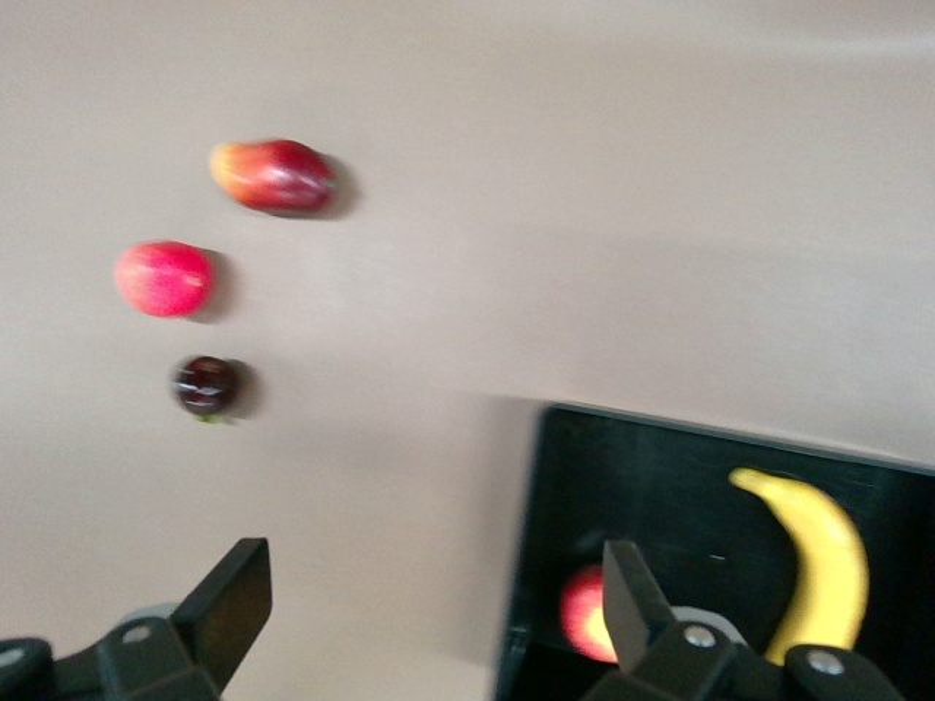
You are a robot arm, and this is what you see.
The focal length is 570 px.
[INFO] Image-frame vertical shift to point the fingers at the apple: down
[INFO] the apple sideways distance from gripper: 0.097 m to the right
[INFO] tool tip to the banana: 0.394 m
